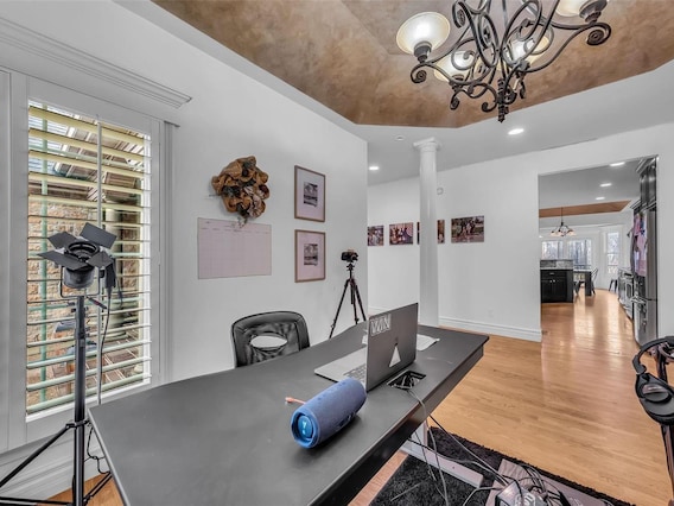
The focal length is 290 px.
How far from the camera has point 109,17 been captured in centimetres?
169

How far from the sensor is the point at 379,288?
5.58m

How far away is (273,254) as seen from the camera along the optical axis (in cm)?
254

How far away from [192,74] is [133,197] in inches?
38.4

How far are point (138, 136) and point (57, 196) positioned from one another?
0.55m

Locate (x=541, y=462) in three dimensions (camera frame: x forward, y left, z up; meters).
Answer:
(1.63, -1.21, -1.23)

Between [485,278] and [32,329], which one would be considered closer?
[32,329]

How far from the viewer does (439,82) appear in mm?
2557

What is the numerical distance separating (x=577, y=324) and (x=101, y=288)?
20.9 ft

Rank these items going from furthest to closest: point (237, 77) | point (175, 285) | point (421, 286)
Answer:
point (421, 286)
point (237, 77)
point (175, 285)

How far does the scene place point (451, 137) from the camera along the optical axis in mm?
3384

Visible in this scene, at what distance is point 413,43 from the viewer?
1440 mm

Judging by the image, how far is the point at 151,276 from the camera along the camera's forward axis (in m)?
1.81

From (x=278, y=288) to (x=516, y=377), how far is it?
2.50 metres

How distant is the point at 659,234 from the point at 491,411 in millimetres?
2956

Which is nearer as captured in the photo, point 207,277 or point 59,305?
point 59,305

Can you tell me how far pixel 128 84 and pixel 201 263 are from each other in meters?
1.13

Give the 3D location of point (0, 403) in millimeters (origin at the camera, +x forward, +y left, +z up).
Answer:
(1386, 1525, -683)

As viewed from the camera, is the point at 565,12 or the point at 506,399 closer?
the point at 565,12

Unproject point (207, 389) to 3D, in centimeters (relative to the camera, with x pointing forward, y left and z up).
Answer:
(108, 47, -50)

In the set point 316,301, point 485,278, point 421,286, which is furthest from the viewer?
point 485,278

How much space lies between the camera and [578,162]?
353 cm

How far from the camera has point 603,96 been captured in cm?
243
